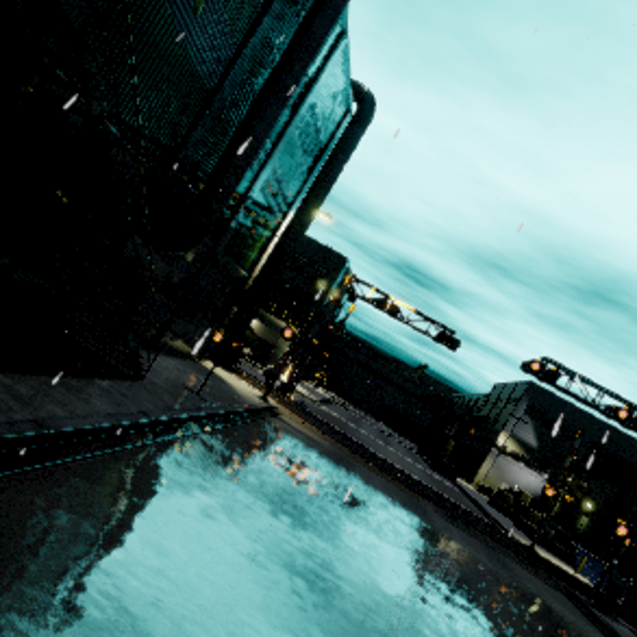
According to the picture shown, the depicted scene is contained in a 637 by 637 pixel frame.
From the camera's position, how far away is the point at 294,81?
20947 millimetres

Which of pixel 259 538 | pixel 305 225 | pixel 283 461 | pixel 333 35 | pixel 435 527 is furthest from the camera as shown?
pixel 305 225

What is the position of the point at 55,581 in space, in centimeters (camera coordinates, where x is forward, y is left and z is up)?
(645, 251, -246)

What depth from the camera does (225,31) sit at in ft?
59.3

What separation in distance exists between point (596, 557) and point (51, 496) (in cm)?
5173

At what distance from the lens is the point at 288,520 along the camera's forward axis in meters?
14.7

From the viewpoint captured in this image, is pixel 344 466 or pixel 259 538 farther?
pixel 344 466

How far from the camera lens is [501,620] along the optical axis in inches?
729

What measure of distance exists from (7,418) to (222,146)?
50.1 feet

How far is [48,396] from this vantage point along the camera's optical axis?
11215 millimetres

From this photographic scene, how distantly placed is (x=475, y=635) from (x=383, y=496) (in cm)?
1340

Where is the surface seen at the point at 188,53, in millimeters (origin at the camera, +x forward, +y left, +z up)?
(16788, 3330, 6720)

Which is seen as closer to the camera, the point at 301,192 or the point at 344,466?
the point at 344,466

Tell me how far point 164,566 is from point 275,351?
6125cm

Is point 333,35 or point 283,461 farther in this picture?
point 333,35

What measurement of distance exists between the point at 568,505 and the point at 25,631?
43.6 metres

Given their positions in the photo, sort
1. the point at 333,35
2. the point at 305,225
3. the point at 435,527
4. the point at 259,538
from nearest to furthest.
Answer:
the point at 259,538, the point at 333,35, the point at 435,527, the point at 305,225

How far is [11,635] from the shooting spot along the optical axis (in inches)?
208

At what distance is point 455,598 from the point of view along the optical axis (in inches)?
693

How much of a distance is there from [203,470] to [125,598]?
7.25 m

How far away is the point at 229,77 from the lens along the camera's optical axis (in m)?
19.4

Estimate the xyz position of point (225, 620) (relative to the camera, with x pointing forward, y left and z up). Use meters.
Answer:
(8.09, 1.12, -3.39)

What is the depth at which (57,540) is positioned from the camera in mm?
7256
